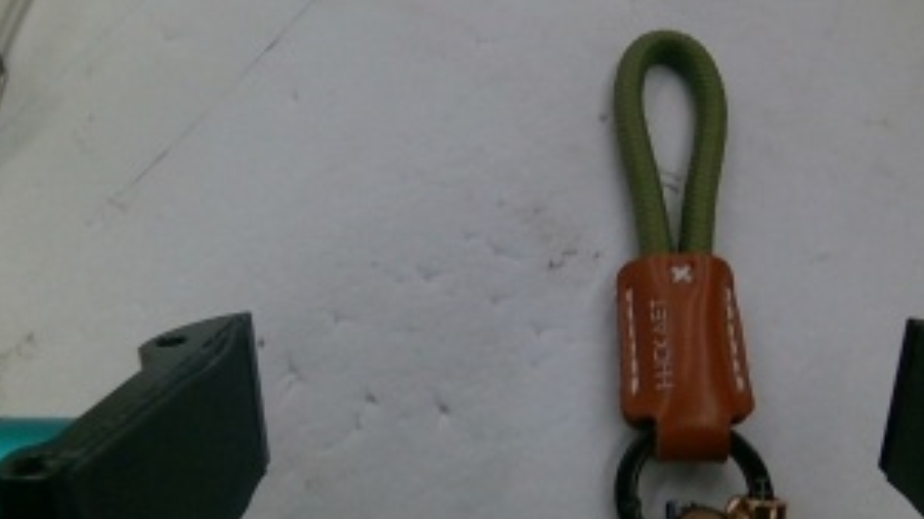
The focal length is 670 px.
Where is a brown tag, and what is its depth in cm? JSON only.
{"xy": [686, 379], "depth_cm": 12.1}
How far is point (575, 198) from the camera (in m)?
0.151
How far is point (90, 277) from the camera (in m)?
0.136
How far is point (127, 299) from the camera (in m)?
0.135
